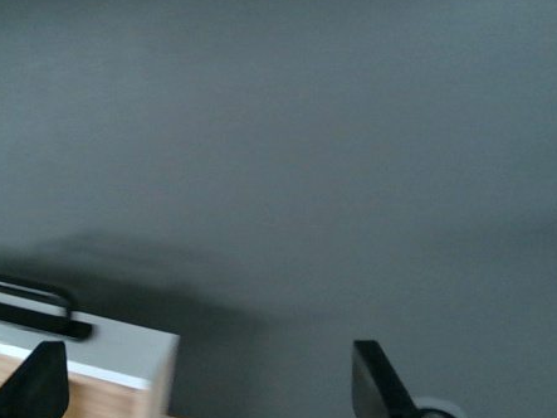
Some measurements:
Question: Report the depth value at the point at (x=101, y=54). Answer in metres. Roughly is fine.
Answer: 0.47 metres

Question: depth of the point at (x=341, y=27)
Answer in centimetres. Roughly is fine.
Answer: 45 centimetres

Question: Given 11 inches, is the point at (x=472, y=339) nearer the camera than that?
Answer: No

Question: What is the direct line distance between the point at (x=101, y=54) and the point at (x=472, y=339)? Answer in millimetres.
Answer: 476 millimetres

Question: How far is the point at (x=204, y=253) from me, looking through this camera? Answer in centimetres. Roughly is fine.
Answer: 51 centimetres

